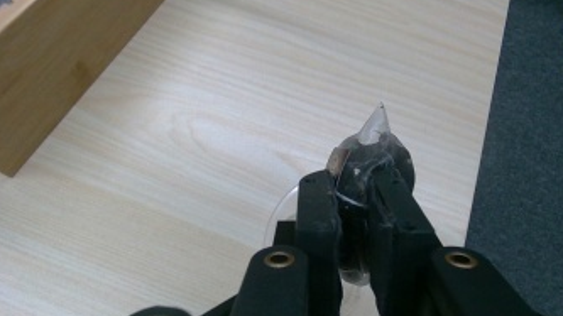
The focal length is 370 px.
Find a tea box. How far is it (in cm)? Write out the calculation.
Position in the image: (34, 58)
Edges: (3, 4), (93, 81)
Apparent size = sqrt((93 - 3)**2 + (81 - 4)**2) = 118 px
Real size ~ 7.2 cm
Depth = focal length * real size / apparent size = 370 * 7.2 / 118 = 22.6 cm
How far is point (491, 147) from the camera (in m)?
1.110
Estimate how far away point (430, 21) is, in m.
0.338
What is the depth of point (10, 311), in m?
0.210
